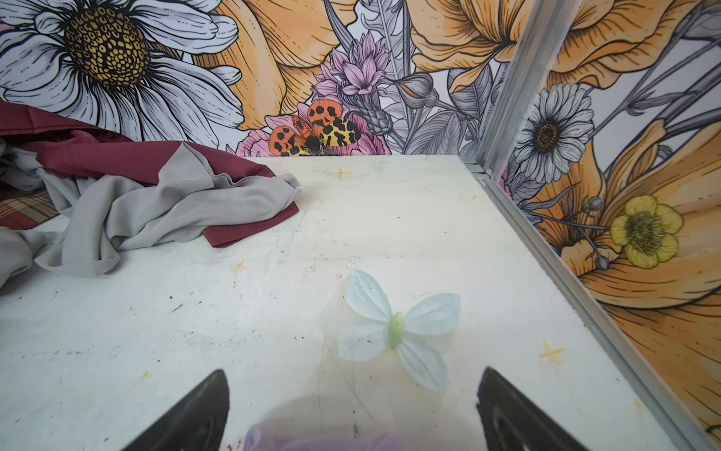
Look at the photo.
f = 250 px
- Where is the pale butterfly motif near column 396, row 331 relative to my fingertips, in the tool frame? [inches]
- 1.5 inches to the right, then 2.8 inches down, then 3.7 inches forward.
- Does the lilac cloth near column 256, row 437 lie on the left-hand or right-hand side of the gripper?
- Left.
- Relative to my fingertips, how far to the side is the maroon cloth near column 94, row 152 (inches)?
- 10.8 inches to the left.
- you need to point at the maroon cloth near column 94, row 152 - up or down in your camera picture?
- Up.
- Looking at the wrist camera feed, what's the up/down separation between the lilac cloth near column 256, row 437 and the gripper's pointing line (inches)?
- 3.4 inches down.
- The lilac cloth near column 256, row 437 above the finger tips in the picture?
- No.
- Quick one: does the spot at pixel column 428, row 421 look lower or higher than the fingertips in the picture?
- Lower.
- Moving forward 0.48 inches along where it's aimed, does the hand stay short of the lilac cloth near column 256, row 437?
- Yes.
